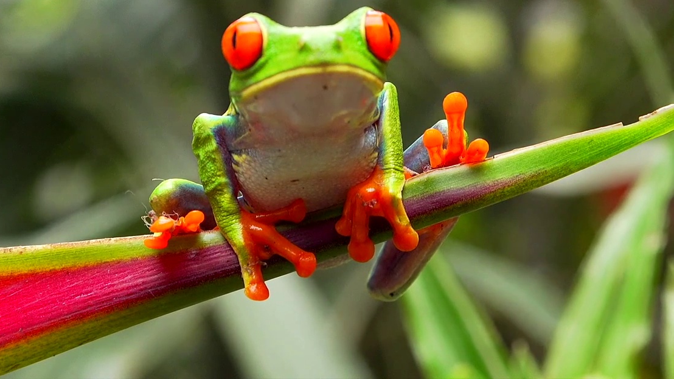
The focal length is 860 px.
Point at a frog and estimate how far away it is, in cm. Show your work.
Location: (306, 145)
Edge pixels: (147, 245), (460, 93)
Size in the image = sqrt((460 - 147)**2 + (245 - 93)**2) = 348 px
Real size ~ 3.8 cm
Distance from the camera = focal length * real size / size in the image = 860 * 3.8 / 348 = 9.4 cm
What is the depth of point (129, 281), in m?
0.07
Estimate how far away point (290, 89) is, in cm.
9.0
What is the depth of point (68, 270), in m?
0.07
